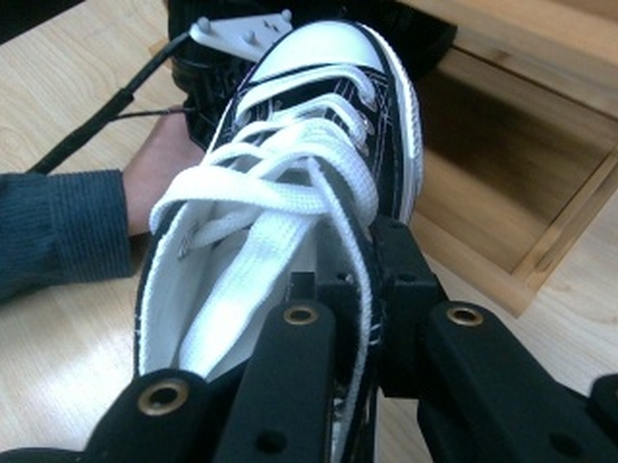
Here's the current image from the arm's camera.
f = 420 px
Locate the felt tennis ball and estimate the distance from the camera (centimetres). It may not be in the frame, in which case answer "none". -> none
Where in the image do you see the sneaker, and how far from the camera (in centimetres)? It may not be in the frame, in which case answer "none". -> (294, 174), 10.9 centimeters
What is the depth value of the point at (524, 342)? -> Approximately 27.5 centimeters.
